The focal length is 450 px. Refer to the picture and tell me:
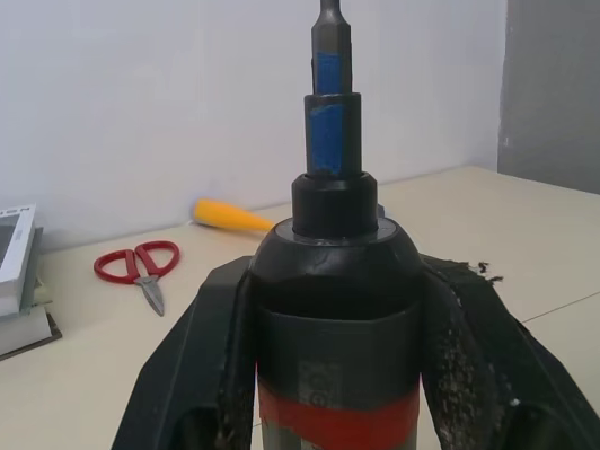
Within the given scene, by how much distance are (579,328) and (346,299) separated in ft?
0.997

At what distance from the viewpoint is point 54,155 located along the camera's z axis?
0.508m

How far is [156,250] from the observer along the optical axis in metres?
0.509

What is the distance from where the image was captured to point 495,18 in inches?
28.36

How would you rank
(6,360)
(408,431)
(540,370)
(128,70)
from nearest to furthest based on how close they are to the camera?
1. (540,370)
2. (408,431)
3. (6,360)
4. (128,70)

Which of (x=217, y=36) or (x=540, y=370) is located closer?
(x=540, y=370)

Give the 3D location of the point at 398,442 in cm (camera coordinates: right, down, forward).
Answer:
(2.0, 4.3, 8.8)

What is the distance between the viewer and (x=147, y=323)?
363 millimetres

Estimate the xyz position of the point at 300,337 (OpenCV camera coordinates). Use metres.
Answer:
(0.000, 0.020, 0.079)

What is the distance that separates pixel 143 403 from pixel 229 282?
2.7cm

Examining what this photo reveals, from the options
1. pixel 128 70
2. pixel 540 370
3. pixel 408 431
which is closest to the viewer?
pixel 540 370

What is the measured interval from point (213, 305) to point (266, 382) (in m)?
0.023

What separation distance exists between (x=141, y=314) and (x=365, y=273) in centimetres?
34.1

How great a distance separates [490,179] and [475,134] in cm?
11.2

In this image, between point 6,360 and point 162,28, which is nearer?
point 6,360

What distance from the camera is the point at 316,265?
0.078 metres

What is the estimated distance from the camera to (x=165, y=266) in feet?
1.494

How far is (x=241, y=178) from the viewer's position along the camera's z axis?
611mm

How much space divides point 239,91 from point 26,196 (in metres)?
0.284

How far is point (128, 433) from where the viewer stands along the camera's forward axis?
0.060m

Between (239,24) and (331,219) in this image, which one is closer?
(331,219)

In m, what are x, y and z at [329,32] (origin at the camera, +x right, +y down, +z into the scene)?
(0.005, -0.034, 0.078)

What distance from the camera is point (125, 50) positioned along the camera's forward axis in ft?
1.672
